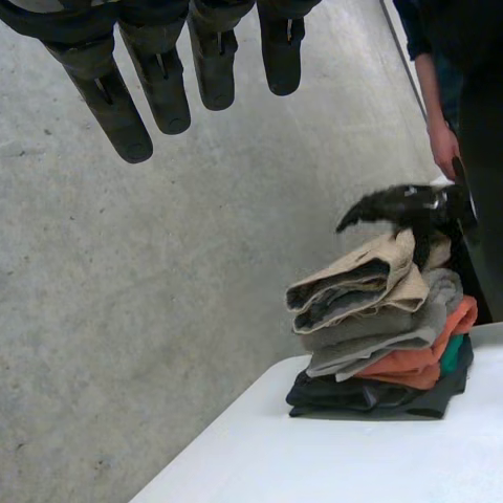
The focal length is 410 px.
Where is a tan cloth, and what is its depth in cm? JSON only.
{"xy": [362, 278], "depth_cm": 51.6}
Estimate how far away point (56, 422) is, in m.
0.584
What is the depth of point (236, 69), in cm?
114.7
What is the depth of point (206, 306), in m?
0.857
